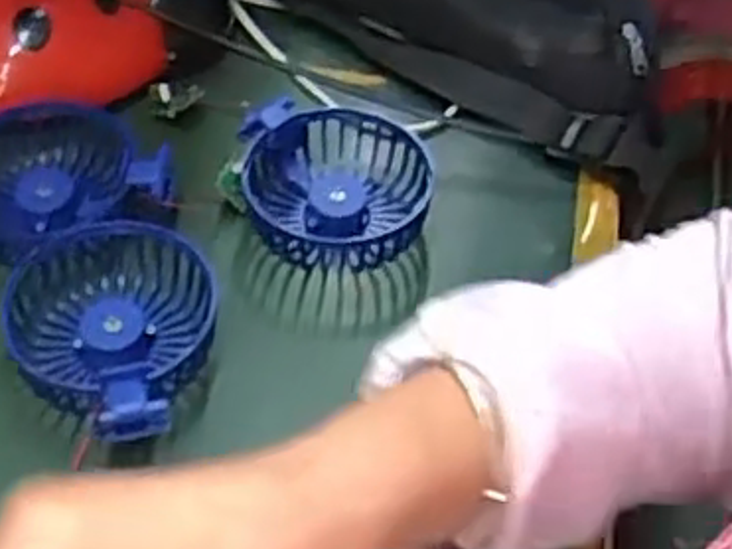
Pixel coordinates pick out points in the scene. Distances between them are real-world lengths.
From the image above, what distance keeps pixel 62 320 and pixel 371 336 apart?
0.135 metres

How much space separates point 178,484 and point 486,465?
0.095 meters

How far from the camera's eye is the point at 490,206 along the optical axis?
0.584 meters

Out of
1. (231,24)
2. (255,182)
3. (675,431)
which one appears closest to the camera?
(675,431)

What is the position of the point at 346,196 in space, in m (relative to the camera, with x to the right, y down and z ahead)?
(-0.009, -0.036, 0.550)

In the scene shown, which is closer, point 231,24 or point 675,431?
point 675,431

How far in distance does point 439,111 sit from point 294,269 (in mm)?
127

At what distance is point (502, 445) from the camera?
1.168ft

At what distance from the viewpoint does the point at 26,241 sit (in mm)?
533

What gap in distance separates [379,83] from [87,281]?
194mm

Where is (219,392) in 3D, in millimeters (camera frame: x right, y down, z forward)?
(-64, 51, 522)

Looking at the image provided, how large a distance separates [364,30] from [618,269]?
0.271 m

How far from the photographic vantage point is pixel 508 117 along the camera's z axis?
1.941ft

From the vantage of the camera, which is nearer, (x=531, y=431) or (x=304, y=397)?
(x=531, y=431)

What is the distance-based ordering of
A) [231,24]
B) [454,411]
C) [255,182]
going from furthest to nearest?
[231,24] → [255,182] → [454,411]

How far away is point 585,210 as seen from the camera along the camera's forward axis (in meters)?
0.576

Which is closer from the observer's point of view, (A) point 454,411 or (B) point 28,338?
(A) point 454,411

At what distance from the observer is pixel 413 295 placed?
1.763 ft

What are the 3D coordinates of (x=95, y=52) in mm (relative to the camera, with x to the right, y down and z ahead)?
(-143, -117, 613)

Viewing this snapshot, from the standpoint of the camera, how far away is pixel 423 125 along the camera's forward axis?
0.588 metres

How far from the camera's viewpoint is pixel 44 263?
0.528 meters

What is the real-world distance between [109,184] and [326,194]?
106 mm

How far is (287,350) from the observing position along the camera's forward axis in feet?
1.718
